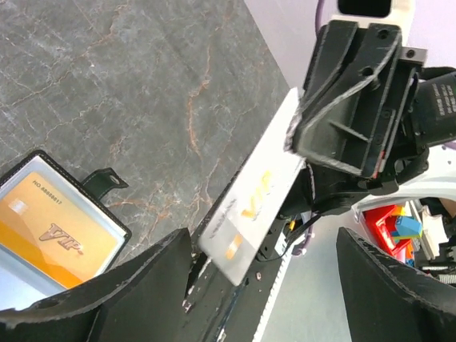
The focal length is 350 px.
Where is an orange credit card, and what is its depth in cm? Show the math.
Location: (34, 222)
Opposite edges: (26, 260), (73, 203)
Span in the image = √((73 - 26)² + (260 - 203)²) = 74 px
Physical span ≈ 5.3 cm
Distance from the camera = focal length · physical span / span in the image = 350 · 5.3 / 74 = 25.1 cm
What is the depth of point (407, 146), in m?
0.345
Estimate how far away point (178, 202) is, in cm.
37.7
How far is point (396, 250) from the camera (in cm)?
87.6
